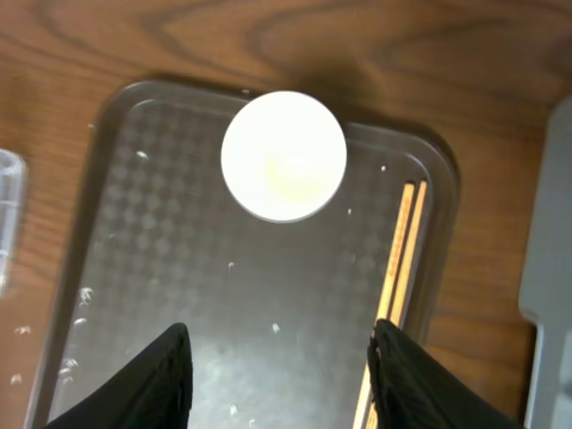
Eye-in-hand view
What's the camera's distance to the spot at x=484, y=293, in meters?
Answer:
approx. 0.306 m
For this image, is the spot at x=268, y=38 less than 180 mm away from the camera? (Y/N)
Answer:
N
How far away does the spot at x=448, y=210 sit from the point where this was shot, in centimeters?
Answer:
approx. 30.9 cm
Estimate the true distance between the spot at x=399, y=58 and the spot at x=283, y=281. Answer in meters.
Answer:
approx. 0.205 m
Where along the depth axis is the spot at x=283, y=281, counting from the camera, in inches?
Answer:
approx. 12.6 in
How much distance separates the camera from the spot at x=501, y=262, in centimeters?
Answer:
approx. 30.5 cm
